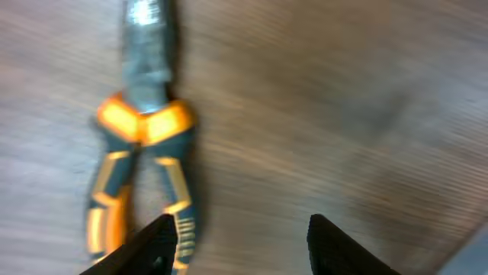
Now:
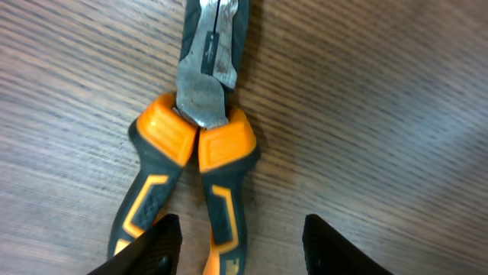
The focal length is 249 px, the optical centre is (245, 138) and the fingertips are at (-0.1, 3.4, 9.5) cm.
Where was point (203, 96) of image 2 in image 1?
[144, 89]
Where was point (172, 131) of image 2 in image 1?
[124, 116]
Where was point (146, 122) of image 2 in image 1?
[103, 112]
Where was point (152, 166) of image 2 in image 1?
[112, 145]
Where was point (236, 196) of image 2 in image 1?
[184, 164]
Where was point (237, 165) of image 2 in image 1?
[179, 138]
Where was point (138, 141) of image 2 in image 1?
[99, 127]
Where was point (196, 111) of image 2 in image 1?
[140, 100]
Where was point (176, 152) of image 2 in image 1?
[129, 132]
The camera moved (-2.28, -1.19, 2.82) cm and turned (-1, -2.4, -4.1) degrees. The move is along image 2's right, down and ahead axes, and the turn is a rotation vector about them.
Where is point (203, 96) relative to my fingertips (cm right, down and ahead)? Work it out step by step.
In image 1: (144, 89)
Lens distortion: small
Without the rotation = (144, 89) rotated by (1, 2.4, 4.1) degrees = (159, 79)
Disparity in x = 159 - 203 = -44 px
Pixels from centre = 159 - 245 = -86 px
Depth = (focal length × move right - pixels from centre × move ahead) / disparity = (249 × (-2.28) - (-86) × 2.82) / (-44) = (-567.72 - (-242.52)) / (-44) = -325.2 / (-44) = 7.4 cm
Right of the camera = (x - centre x) × depth / focal length = (203 - 245) × 7.4 / 249 = -1.2 cm
Down from the camera = (y - centre y) × depth / focal length = (96 - 138) × 7.4 / 249 = -1.2 cm
Offset = (right, down, depth) - fingertips = (-1.2, -1.2, 7.4) - (-0.1, 3.4, 9.5) = (-1.1, -4.6, -2.1) cm
Is that point where the fingertips would close? no
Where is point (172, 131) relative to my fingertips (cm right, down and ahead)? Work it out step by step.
In image 1: (124, 116)
Lens distortion: small
Without the rotation = (124, 116) rotated by (1, 2.4, 4.1) degrees = (138, 104)
Disparity in x = 138 - 172 = -34 px
Pixels from centre = 138 - 245 = -107 px
Depth = (focal length × move right - pixels from centre × move ahead) / disparity = (249 × (-2.28) - (-107) × 2.82) / (-34) = (-567.72 - (-301.74)) / (-34) = -265.98 / (-34) = 7.8 cm
Right of the camera = (x - centre x) × depth / focal length = (172 - 245) × 7.8 / 249 = -2.3 cm
Down from the camera = (y - centre y) × depth / focal length = (131 - 138) × 7.8 / 249 = -0.2 cm
Offset = (right, down, depth) - fingertips = (-2.3, -0.2, 7.8) - (-0.1, 3.4, 9.5) = (-2.2, -3.6, -1.7) cm
Is that point where the fingertips would close? no
